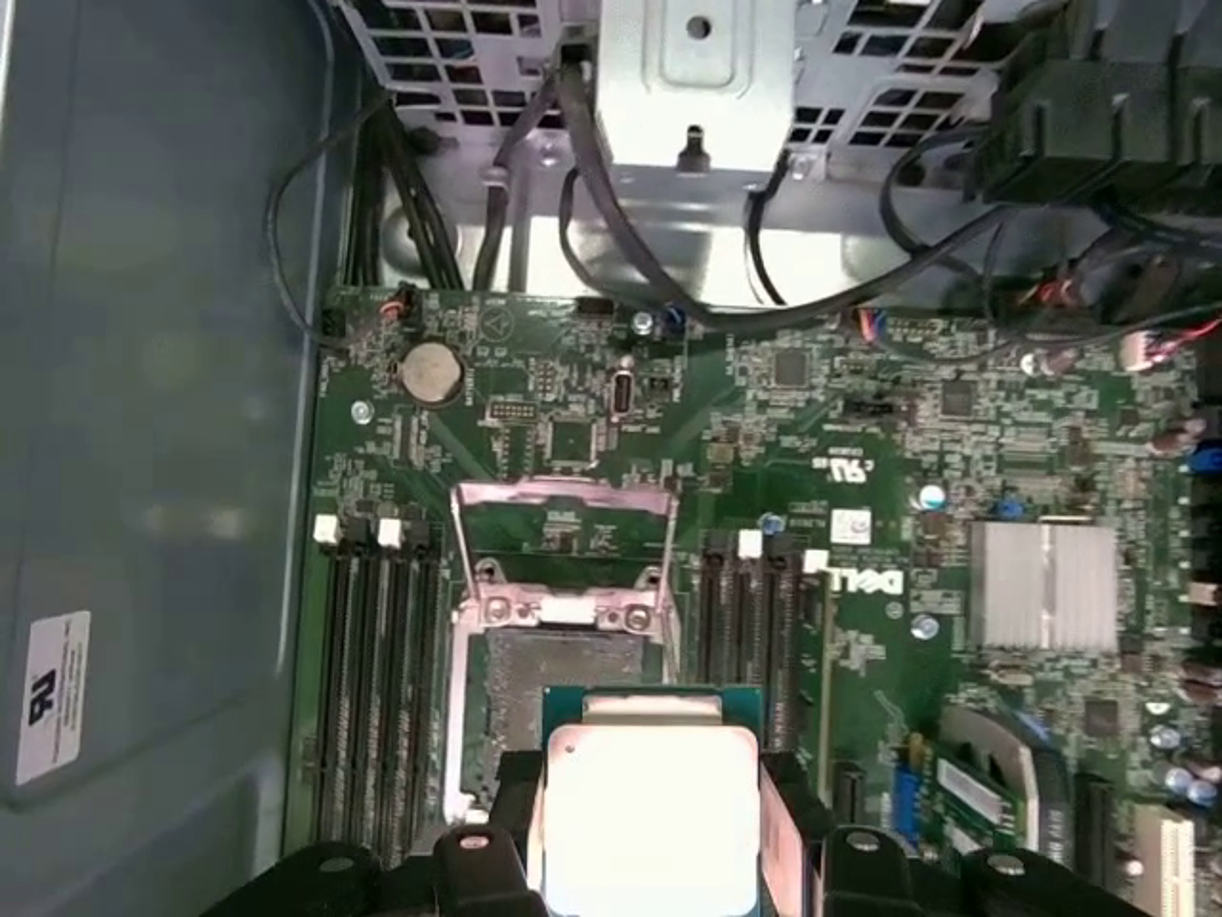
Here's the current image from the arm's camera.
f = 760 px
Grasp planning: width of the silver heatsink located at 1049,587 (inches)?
1.9 inches.
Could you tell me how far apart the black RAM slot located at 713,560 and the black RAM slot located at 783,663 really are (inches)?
1.6 inches.
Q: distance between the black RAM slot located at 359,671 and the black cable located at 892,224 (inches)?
9.1 inches.
